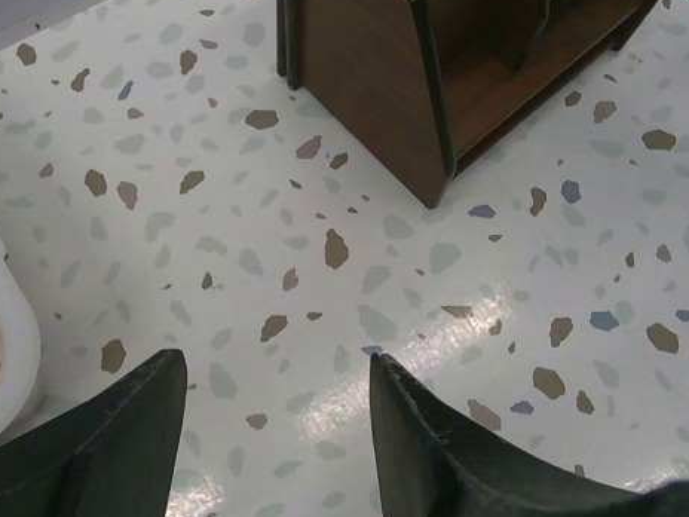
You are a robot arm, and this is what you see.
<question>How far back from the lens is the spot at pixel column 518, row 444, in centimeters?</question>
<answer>30.6 centimeters.</answer>
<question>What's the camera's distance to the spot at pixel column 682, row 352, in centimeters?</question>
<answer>32.7 centimeters.</answer>
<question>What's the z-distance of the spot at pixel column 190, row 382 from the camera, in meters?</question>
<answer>0.312 meters.</answer>
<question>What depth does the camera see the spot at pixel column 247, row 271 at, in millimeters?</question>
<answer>336 millimeters.</answer>
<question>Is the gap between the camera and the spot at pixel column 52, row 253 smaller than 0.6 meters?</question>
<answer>Yep.</answer>
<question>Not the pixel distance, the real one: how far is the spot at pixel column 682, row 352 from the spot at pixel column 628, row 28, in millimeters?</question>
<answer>207 millimeters.</answer>
